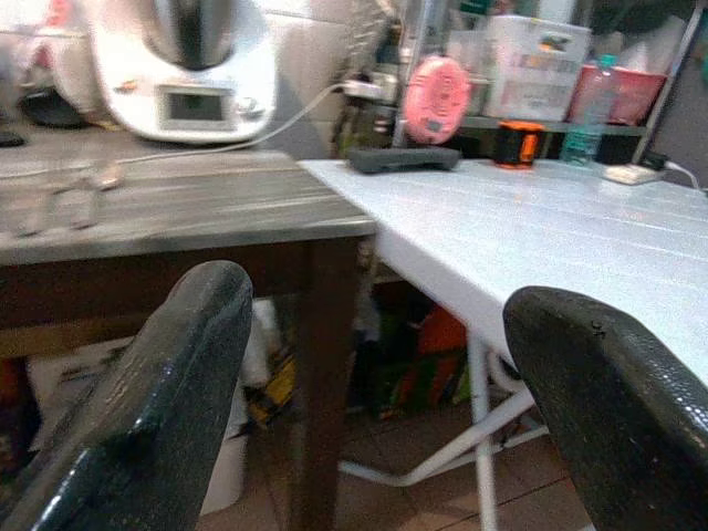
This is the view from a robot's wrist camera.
1. The point at <486, 247> from the point at <372, 194>, distance?
[1] 4 inches
[2] 1 inch
[3] 2 inches
[4] 8 inches
[4] 8 inches
2. Now determine: the point at <591, 87> or the point at <333, 413>, which is farther from the camera?
[1] the point at <333, 413>
[2] the point at <591, 87>
[2] the point at <591, 87>
3. Say the depth of the point at <264, 250>.
[1] 38 inches
[2] 18 inches
[3] 26 inches
[4] 13 inches
[2] 18 inches
4. How far do you reckon the point at <264, 250> is from the point at <333, 413>?
[1] 19 inches
[2] 11 inches
[2] 11 inches
5. Tell me which of the point at <486, 247> and the point at <679, 372> is more distant from the lens.
[1] the point at <679, 372>
[2] the point at <486, 247>
[2] the point at <486, 247>
6. So how far away from us is the point at <372, 194> in this picture?
[1] 36 inches
[2] 24 inches
[2] 24 inches
7. The point at <465, 254> is how far from the camera?
[1] 28 inches
[2] 17 inches
[2] 17 inches
